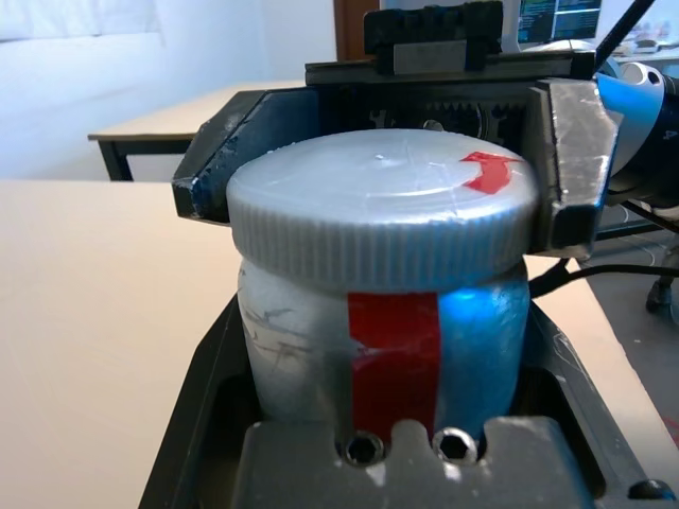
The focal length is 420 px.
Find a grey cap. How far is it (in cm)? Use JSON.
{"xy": [378, 209], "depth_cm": 6.8}
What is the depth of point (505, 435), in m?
0.066
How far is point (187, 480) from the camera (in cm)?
6.9
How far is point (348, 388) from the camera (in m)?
0.076
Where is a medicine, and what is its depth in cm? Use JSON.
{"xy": [380, 239], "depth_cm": 6.6}
